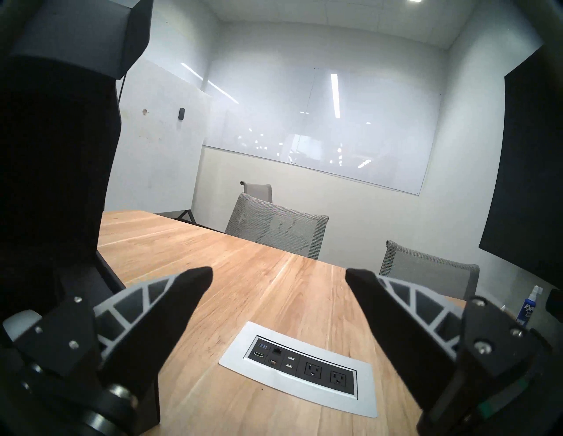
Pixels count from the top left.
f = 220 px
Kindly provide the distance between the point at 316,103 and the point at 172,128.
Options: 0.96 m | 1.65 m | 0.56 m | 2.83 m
1.65 m
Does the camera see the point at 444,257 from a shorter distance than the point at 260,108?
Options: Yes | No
Yes
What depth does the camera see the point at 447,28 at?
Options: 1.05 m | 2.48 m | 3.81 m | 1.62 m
1.62 m
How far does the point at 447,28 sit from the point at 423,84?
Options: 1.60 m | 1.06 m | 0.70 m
0.70 m
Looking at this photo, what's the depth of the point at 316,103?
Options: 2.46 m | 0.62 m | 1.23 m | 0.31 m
2.46 m
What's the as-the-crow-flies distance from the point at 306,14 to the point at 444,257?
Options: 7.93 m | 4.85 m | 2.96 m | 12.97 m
2.96 m
